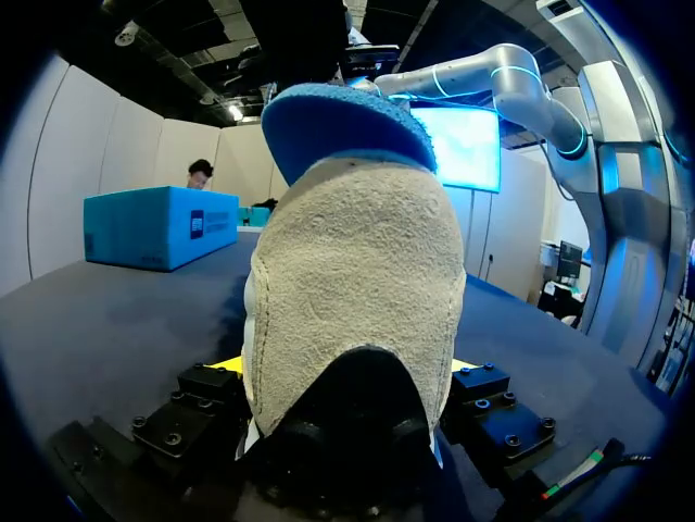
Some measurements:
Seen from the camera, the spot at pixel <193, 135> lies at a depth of 193.0 centimetres.
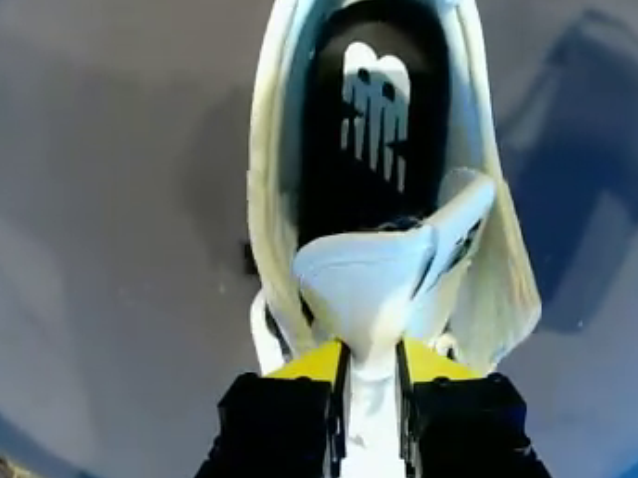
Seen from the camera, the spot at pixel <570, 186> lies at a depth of 19.2 centimetres.
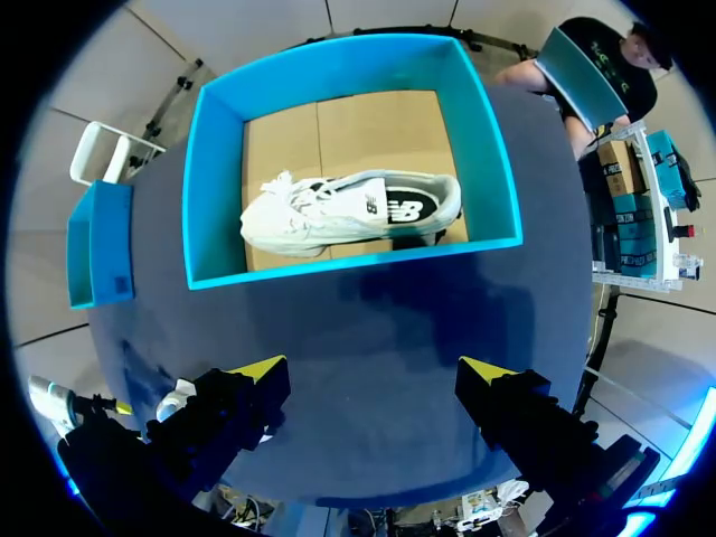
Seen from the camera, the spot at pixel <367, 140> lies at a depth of 32.9 centimetres.
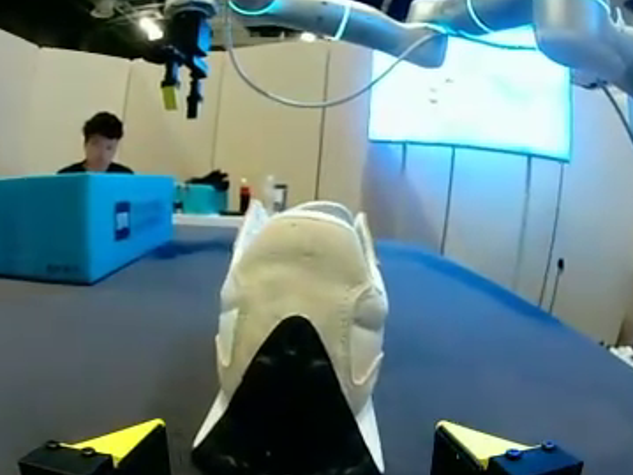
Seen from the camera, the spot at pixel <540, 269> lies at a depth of 222.3 centimetres.
